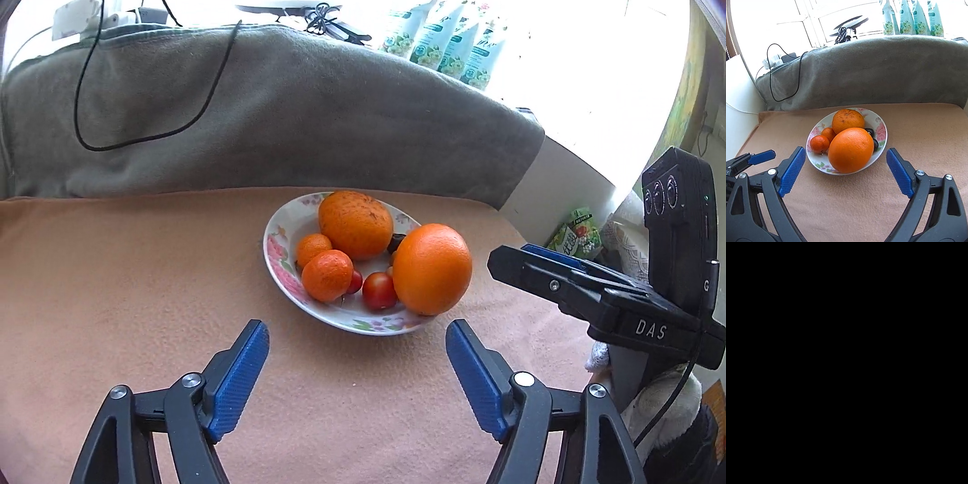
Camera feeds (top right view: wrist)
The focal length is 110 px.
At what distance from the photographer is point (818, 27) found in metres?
0.773

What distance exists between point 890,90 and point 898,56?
0.092 metres

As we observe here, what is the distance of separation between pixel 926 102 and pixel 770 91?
1.922 ft

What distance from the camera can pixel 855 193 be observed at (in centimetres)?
17.1

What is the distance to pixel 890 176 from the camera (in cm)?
17.6

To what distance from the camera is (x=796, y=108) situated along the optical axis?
39.0 centimetres

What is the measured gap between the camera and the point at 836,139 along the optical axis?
16.9 centimetres

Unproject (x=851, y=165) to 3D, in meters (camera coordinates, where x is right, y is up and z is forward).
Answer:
(0.007, -0.064, 0.156)

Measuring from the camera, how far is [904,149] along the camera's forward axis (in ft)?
0.671

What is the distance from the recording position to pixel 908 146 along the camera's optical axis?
0.206m

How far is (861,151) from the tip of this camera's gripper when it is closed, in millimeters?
33

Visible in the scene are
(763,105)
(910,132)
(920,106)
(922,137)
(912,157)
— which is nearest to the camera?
(912,157)

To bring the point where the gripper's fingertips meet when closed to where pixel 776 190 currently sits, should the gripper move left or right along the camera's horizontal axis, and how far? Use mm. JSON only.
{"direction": "left", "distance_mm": 44}

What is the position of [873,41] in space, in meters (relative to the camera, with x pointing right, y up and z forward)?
(0.057, 0.170, 0.199)

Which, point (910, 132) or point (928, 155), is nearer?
point (928, 155)

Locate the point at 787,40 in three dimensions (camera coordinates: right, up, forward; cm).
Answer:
(-46.3, 63.4, 64.7)

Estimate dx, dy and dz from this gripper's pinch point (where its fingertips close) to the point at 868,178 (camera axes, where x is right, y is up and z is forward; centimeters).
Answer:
(4.0, -7.1, 5.5)

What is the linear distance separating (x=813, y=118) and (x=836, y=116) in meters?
0.147

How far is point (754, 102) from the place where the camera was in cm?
43.5

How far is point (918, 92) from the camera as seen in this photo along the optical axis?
0.247 meters

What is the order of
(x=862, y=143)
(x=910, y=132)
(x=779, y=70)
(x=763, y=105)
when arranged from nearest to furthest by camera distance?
(x=862, y=143) < (x=910, y=132) < (x=779, y=70) < (x=763, y=105)

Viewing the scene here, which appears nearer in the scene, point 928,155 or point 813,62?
point 928,155

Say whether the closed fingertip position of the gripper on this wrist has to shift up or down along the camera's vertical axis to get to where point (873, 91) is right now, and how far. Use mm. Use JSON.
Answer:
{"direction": "up", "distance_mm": 109}

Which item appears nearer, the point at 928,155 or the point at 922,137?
the point at 928,155

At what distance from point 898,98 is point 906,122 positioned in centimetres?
7.1

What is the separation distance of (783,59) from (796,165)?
1.415ft

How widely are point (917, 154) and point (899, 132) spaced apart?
2.69 inches
